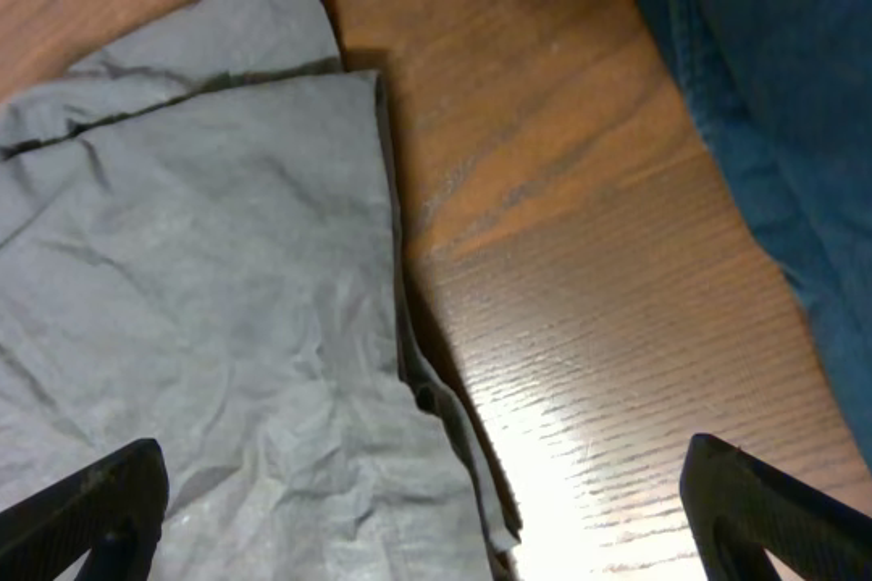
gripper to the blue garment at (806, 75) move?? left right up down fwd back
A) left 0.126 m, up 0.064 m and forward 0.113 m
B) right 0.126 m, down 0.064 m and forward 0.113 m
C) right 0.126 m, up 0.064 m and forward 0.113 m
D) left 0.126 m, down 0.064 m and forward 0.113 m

C) right 0.126 m, up 0.064 m and forward 0.113 m

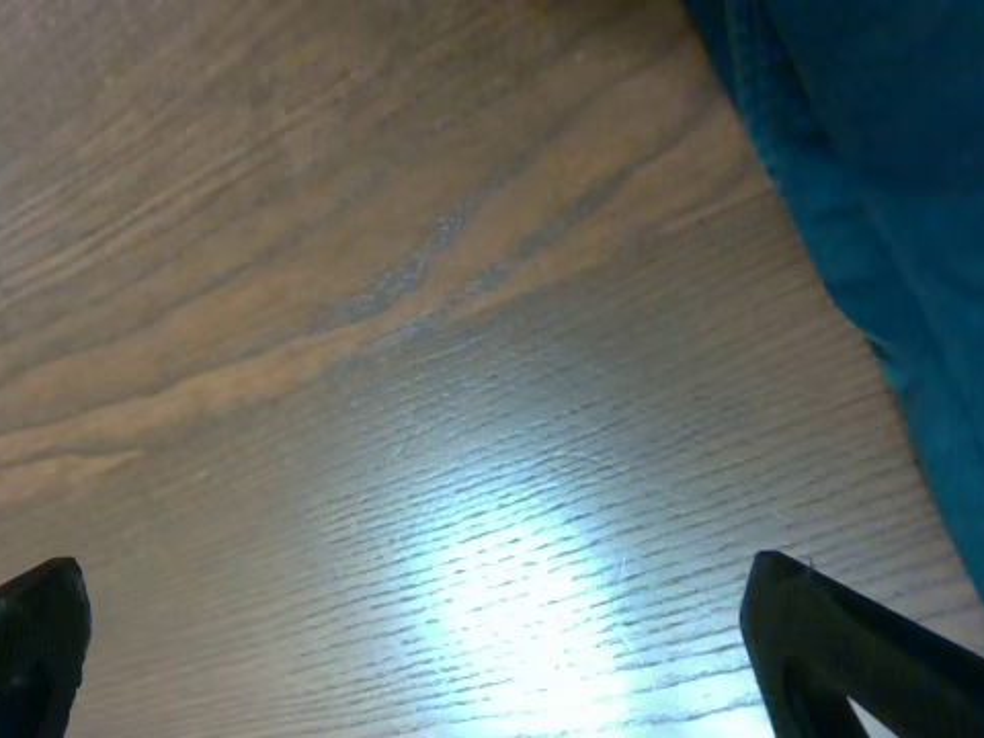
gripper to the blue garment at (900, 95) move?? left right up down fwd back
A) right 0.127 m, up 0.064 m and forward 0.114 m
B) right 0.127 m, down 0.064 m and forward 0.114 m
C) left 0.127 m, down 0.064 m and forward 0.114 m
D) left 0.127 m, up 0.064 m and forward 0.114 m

A) right 0.127 m, up 0.064 m and forward 0.114 m

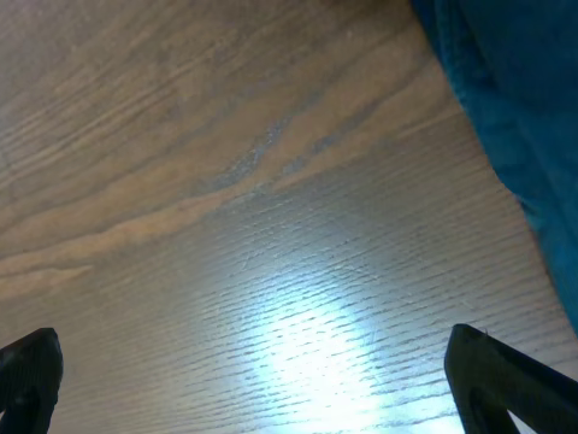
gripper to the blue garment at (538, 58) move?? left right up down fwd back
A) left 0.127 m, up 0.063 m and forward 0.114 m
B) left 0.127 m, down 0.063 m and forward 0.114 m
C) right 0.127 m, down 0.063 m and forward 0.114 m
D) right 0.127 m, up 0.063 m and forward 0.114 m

D) right 0.127 m, up 0.063 m and forward 0.114 m

